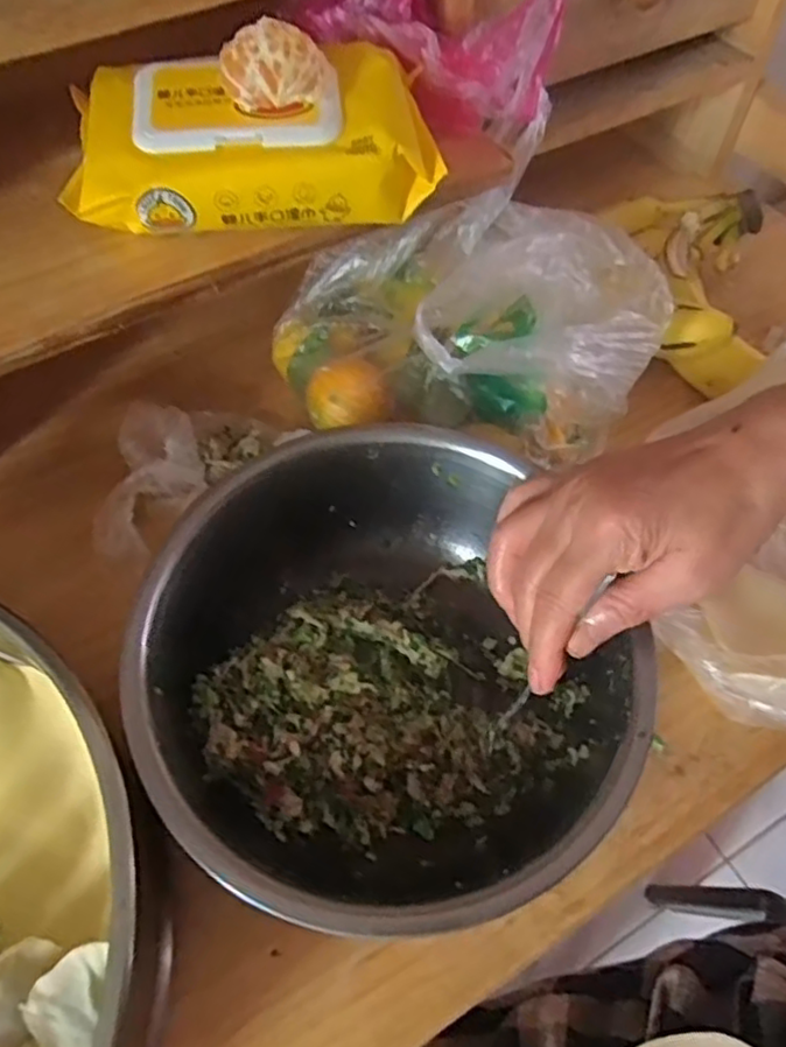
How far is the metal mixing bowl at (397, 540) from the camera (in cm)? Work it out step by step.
Edges: (119, 669), (654, 669)
Physical size ≈ 25.3 cm
Apparent size = 654 - 119 = 535 px
Focal length ≈ 730 px
Distance = focal length * physical size / apparent size = 730 * 25.3 / 535 = 34.5 cm
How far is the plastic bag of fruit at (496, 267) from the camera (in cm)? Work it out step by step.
Edges: (320, 429), (617, 232)
Physical size ≈ 20.9 cm
Apparent size = sqrt((617 - 320)^2 + (429 - 232)^2) = 356 px
Distance = focal length * physical size / apparent size = 730 * 20.9 / 356 = 42.9 cm
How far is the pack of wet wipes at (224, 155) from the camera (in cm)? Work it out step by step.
Edges: (61, 190), (447, 173)
Physical size ≈ 18.8 cm
Apparent size = sqrt((447 - 61)^2 + (190 - 173)^2) = 386 px
Distance = focal length * physical size / apparent size = 730 * 18.8 / 386 = 35.6 cm
